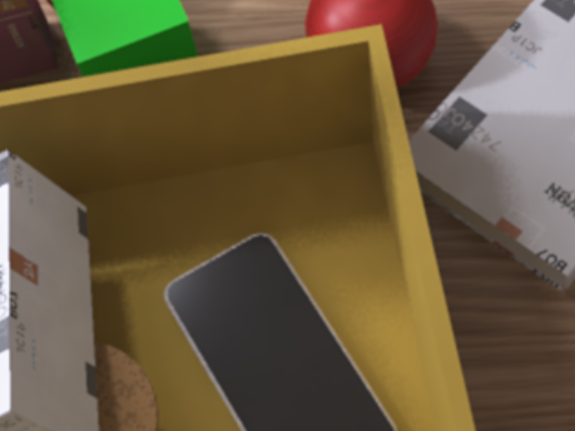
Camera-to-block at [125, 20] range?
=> 30.4 inches
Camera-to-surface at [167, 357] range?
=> 29.6 inches
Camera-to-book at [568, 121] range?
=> 30.4 inches
